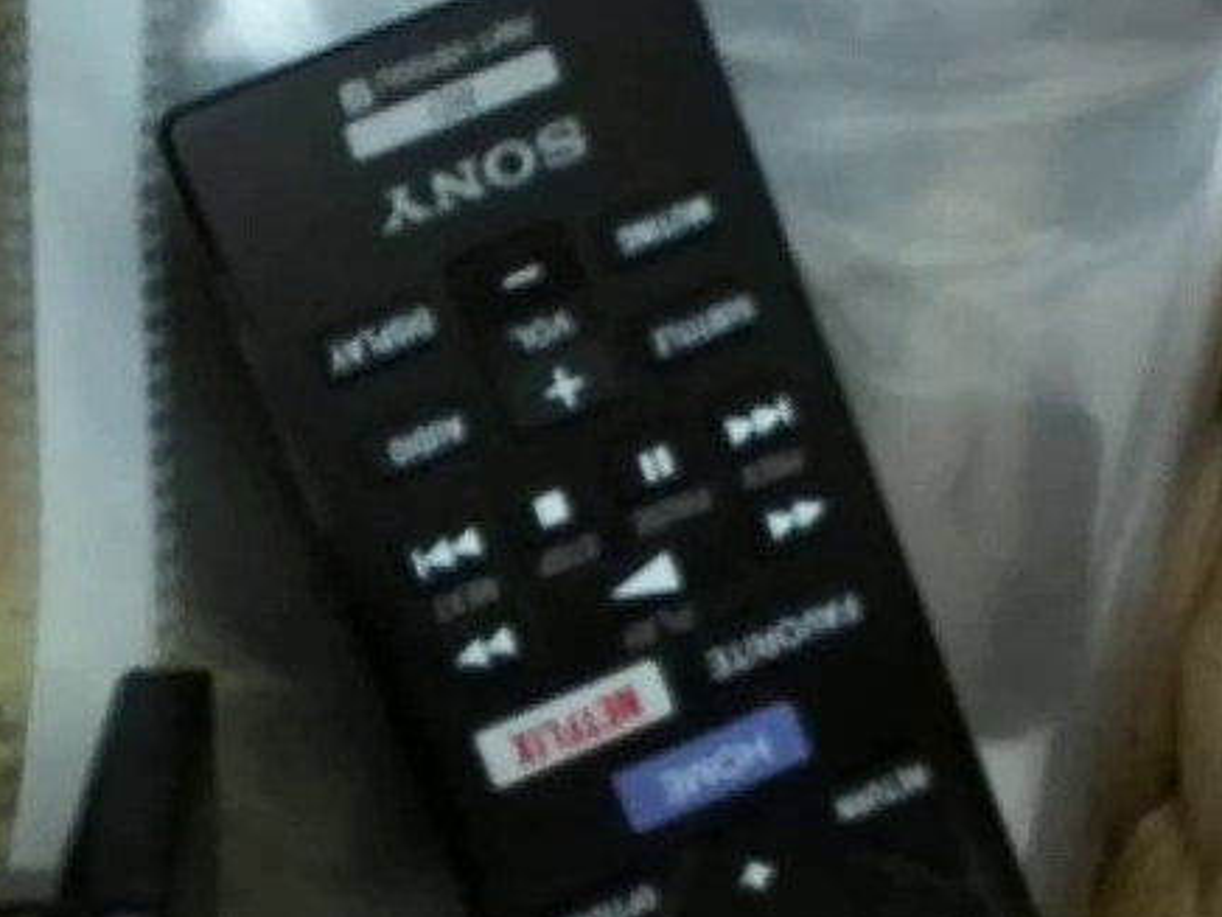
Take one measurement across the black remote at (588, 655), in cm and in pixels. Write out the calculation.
Real span ≈ 4.2 cm
Edges: (404, 725), (895, 541)
Apparent span = √((895 - 404)² + (725 - 541)²) = 524 px
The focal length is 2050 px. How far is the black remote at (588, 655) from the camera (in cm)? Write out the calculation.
Distance from the camera = focal length × real span / apparent span = 2050 × 4.2 / 524 = 16.4 cm
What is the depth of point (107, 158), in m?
0.161
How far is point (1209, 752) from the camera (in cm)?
18.4
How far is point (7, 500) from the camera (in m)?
0.162
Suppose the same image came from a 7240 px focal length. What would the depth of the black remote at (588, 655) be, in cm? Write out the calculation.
Distance from the camera = focal length × real span / apparent span = 7240 × 4.2 / 524 = 58.0 cm
